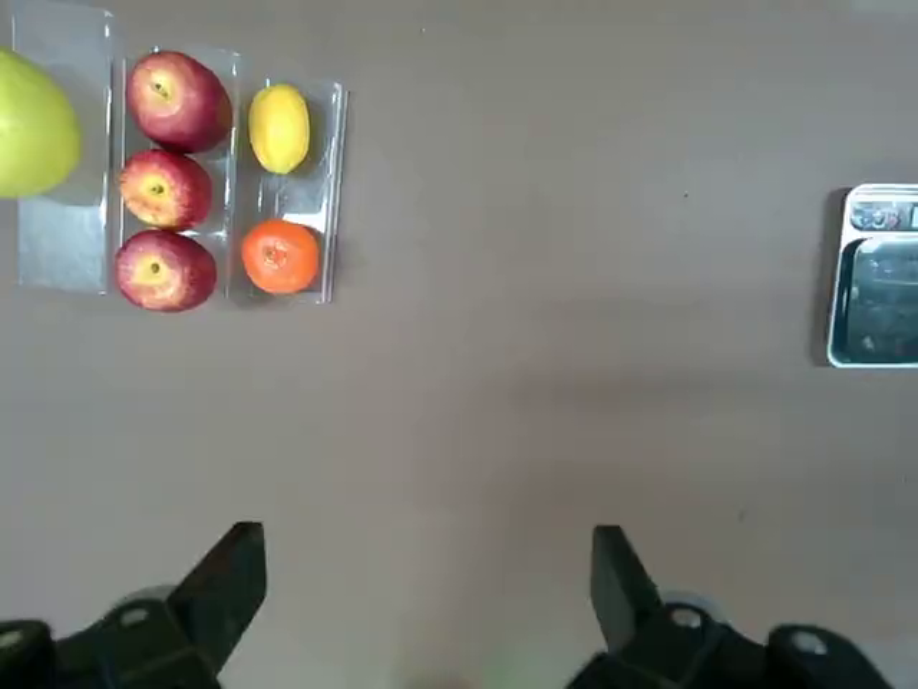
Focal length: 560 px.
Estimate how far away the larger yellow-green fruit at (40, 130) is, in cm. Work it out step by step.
Real size: about 9.2 cm
Opposite edges: (40, 69), (40, 193)
Size in the image = 193 - 69 = 124 px
Distance from the camera = focal length * real size / size in the image = 560 * 9.2 / 124 = 41.5 cm
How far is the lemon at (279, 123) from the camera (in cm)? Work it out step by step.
Real size: about 8.0 cm
Opposite edges: (275, 85), (284, 172)
Size in the image = sqrt((284 - 275)^2 + (172 - 85)^2) = 87 px
Distance from the camera = focal length * real size / size in the image = 560 * 8.0 / 87 = 51.5 cm
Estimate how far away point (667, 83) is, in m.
0.600
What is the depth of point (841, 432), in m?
0.668
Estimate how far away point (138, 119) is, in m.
0.461
